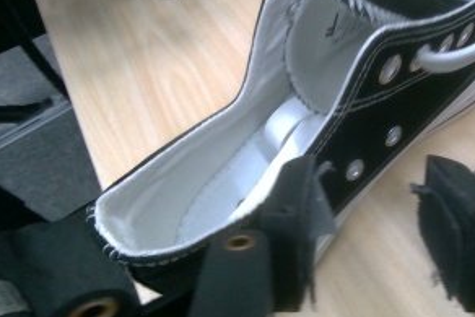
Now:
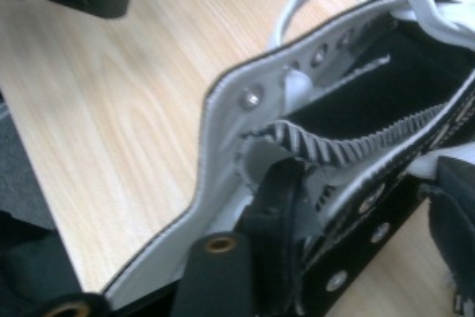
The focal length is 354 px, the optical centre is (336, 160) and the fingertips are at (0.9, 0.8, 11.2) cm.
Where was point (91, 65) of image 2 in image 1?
[139, 40]
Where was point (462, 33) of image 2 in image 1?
out of view
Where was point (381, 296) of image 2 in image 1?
[389, 221]
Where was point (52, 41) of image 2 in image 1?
[107, 22]
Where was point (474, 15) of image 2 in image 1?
out of view
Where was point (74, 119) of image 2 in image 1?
[119, 81]
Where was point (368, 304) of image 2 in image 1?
[378, 228]
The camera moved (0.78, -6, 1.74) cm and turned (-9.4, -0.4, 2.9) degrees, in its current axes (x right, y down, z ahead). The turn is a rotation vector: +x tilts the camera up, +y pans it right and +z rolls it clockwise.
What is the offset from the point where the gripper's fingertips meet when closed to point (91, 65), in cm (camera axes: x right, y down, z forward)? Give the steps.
In image 1: (139, 40)
Lens distortion: small
With the camera's turn undone = (139, 40) rotated by (9.4, 0.4, -2.9) degrees = (121, -17)
Disparity in y = -17 - 65 = -82 px
Pixels from centre = -17 - 160 = -177 px
Depth = (focal length * move down - pixels from centre * move ahead) / disparity = (354 * (-6) - (-177) * 1.74) / (-82) = (-2124 - (-307.98)) / (-82) = -1816.02 / (-82) = 22.1 cm
Right of the camera = (x - centre x) * depth / focal length = (91 - 336) * 22.1 / 354 = -15.3 cm
Down from the camera = (y - centre y) * depth / focal length = (65 - 160) * 22.1 / 354 = -5.9 cm
Offset = (right, down, depth) - fingertips = (-15.3, -5.9, 22.1) - (0.9, 0.8, 11.2) = (-16.2, -6.7, 10.9) cm
Between the fingers? no
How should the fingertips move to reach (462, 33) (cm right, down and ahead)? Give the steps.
In image 1: out of view, so can't triangulate
Depth by eye ~ 10.8 cm
Right of the camera = (x - centre x) * depth / focal length = (462 - 336) * 10.8 / 354 = 3.8 cm
Down from the camera = (y - centre y) * depth / focal length = (33 - 160) * 10.8 / 354 = -3.9 cm
Offset = (right, down, depth) - fingertips = (3.8, -3.9, 10.8) - (0.9, 0.8, 11.2) = (2.9, -4.7, -0.4) cm
Between the fingers? no
